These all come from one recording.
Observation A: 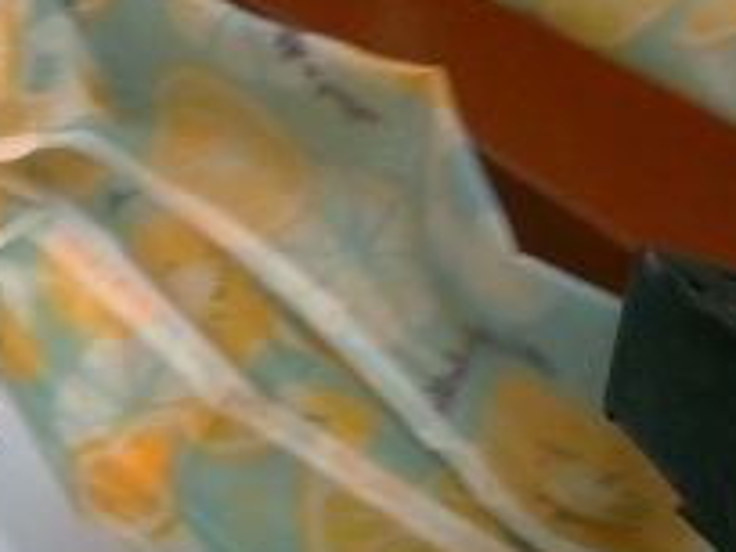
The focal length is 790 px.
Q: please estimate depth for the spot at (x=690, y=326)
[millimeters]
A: roughly 86 millimetres
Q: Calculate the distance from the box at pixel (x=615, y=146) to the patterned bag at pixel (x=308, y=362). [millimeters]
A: roughly 79 millimetres
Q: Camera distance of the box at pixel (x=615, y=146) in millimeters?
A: roughly 176 millimetres
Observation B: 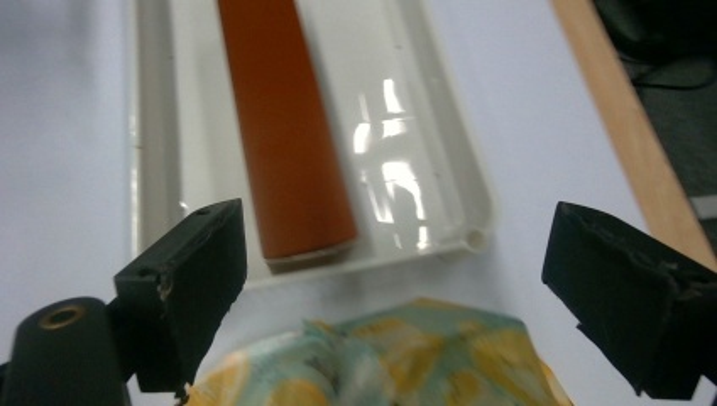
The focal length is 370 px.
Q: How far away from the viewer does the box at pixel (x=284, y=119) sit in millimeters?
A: roughly 199 millimetres
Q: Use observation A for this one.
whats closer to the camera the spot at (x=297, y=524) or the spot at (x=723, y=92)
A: the spot at (x=297, y=524)
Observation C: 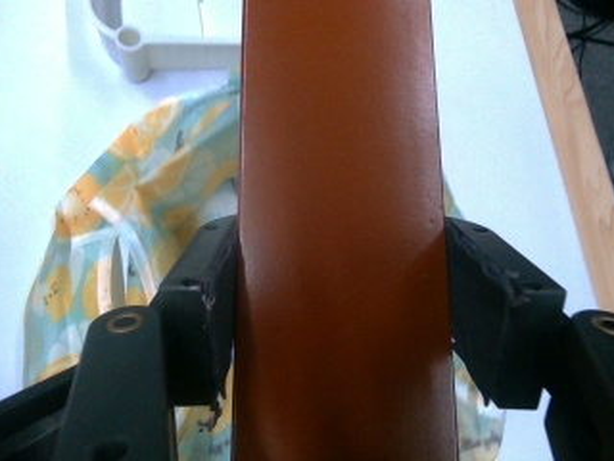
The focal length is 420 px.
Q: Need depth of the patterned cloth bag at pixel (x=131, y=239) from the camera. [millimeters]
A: roughly 227 millimetres
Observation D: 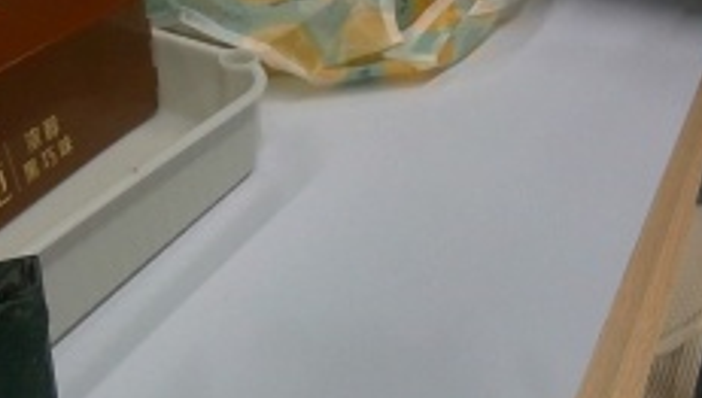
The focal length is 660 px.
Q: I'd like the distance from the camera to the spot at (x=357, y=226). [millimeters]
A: roughly 249 millimetres
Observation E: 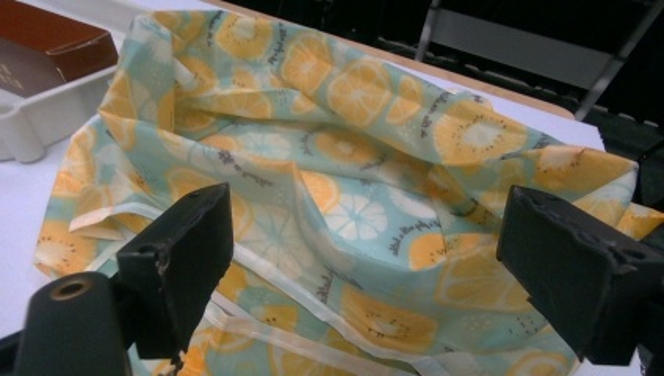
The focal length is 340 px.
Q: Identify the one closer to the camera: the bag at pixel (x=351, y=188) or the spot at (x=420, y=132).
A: the spot at (x=420, y=132)
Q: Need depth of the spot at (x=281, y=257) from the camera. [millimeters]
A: roughly 166 millimetres
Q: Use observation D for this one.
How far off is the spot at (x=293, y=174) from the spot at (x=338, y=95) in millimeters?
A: roughly 68 millimetres
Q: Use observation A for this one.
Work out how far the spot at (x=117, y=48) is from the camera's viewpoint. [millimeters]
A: roughly 180 millimetres
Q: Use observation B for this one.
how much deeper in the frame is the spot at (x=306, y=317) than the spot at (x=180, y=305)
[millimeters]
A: roughly 159 millimetres
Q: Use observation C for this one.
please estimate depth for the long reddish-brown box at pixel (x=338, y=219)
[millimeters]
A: roughly 83 millimetres
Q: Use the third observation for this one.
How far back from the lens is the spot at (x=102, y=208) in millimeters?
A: roughly 233 millimetres
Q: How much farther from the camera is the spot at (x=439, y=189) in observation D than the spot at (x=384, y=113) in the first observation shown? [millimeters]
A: 120 millimetres
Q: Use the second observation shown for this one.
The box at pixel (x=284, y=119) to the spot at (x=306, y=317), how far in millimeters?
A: roughly 118 millimetres
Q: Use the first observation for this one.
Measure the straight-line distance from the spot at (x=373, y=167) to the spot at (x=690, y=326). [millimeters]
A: roughly 88 millimetres
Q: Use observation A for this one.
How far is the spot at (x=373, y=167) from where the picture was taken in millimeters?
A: roughly 164 millimetres
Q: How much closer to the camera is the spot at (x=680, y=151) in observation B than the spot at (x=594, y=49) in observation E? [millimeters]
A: 291 millimetres
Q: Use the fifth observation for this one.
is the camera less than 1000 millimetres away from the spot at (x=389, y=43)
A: no
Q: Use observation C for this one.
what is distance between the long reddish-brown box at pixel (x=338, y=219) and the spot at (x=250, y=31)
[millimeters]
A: roughly 44 millimetres
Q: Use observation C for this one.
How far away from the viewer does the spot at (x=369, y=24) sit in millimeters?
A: roughly 91 millimetres
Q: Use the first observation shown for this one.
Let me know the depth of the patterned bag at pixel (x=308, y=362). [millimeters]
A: roughly 171 millimetres
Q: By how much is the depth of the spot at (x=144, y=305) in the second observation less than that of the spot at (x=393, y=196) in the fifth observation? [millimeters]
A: 184 millimetres
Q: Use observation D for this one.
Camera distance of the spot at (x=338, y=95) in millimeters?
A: roughly 325 millimetres
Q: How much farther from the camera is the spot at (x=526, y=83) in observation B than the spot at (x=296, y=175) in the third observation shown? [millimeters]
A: 235 millimetres
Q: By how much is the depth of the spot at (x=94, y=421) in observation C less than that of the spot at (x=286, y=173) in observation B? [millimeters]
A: 142 millimetres
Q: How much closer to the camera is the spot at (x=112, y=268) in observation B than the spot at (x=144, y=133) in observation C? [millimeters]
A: 38 millimetres
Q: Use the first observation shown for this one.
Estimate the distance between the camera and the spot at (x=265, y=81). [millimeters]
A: roughly 159 millimetres
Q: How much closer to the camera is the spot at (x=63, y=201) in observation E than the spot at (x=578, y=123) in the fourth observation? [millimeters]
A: 122 millimetres
